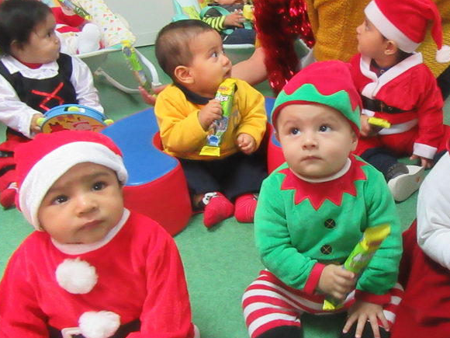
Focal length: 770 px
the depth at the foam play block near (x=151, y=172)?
It's about 1.47 meters away.
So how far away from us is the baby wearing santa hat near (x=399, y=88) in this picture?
Estimated at 1.64 meters.
